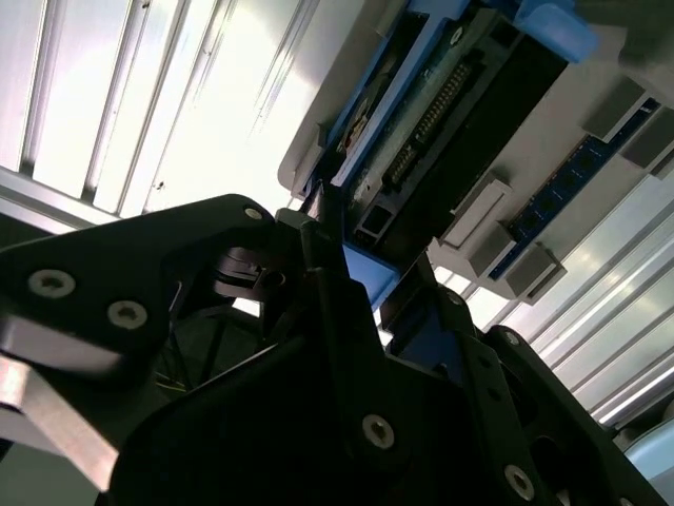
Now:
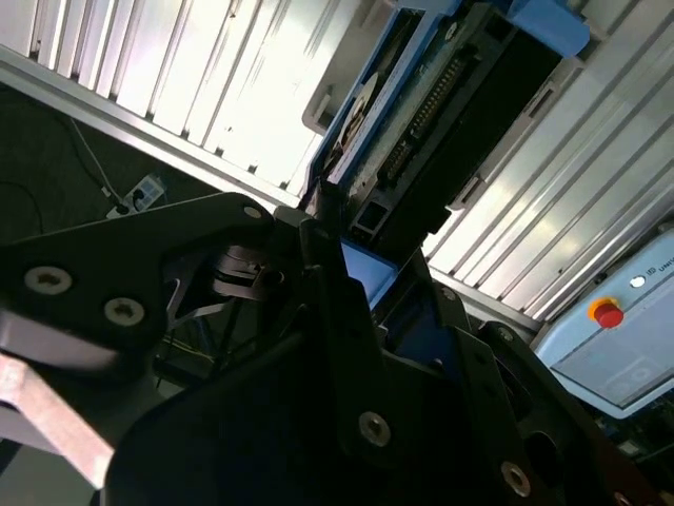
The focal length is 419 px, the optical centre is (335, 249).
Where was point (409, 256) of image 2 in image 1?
moved
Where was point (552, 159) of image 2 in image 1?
[658, 225]
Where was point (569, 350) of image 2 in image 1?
[656, 474]
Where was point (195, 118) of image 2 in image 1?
[101, 172]
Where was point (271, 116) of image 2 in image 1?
[223, 168]
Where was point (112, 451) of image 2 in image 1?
on the gripper
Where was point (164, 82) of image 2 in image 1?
[43, 117]
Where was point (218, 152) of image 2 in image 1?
hidden
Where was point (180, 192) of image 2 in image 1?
hidden
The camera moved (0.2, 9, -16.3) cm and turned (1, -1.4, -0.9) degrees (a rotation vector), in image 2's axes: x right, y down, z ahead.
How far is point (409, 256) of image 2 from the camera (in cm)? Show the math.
Match in image 1: it moved, so can't triangulate
Estimated depth ≈ 13.1 cm
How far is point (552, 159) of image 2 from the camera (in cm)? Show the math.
Match in image 1: (658, 225)
Lens distortion: small
Corrected for the turn = (658, 225) rotated by (-1, 1.4, 0.9) degrees = (675, 237)
Shift in x = 675 − 552 = 123 px
Pixels from centre = 675 − 335 = 340 px
Depth = (focal length × move right − pixels from centre × move ahead) / shift = (419 × 0.2 − 340 × (-16.3)) / 123 = (83.8 − (-5542)) / 123 = 5625.8 / 123 = 45.7 cm
